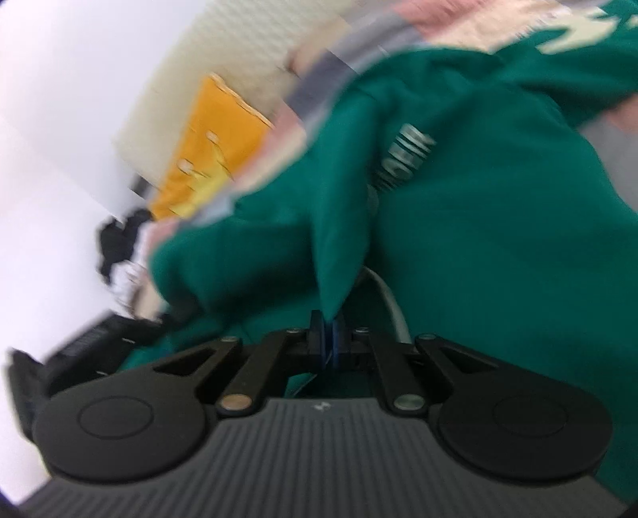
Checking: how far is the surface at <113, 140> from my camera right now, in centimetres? ~107.2 cm
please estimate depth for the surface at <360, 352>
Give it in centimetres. ~9.3 cm
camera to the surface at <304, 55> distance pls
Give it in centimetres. ~74.4 cm
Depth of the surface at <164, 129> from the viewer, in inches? ~39.5 in
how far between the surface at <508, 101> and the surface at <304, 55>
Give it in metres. ~0.763 m
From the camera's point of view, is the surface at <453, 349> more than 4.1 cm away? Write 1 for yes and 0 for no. 1
